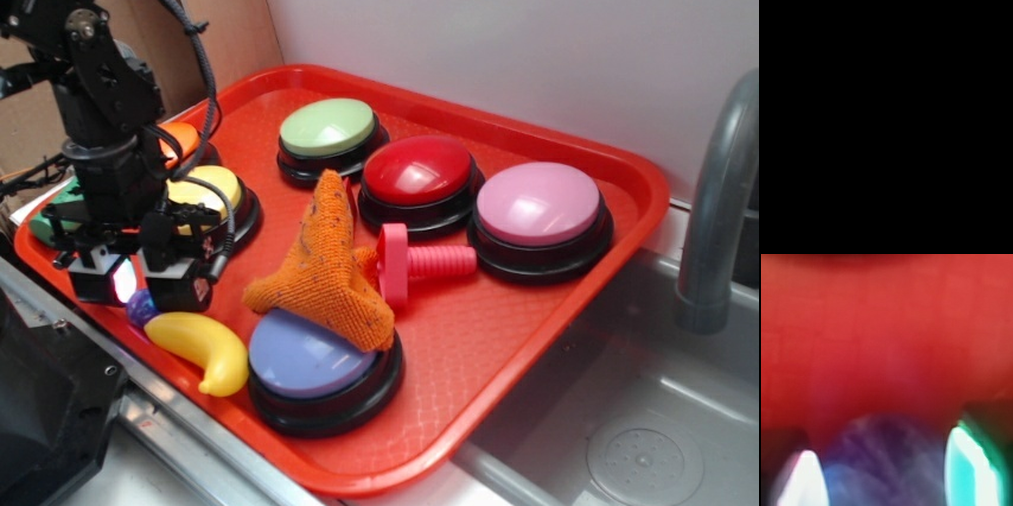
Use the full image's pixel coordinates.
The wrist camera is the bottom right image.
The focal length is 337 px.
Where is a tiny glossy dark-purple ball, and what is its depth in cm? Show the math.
Pixel: (884, 489)
Endpoints: (827, 488), (944, 486)
Span in the image = √((944 − 827)² + (488 − 486)²) = 117 px
Actual span ≈ 2.0 cm
Distance from the camera = focal length × actual span / span in the image = 337 × 2.0 / 117 = 5.8 cm
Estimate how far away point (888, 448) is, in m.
0.058
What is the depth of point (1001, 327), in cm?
7.6
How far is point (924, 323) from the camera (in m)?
0.073
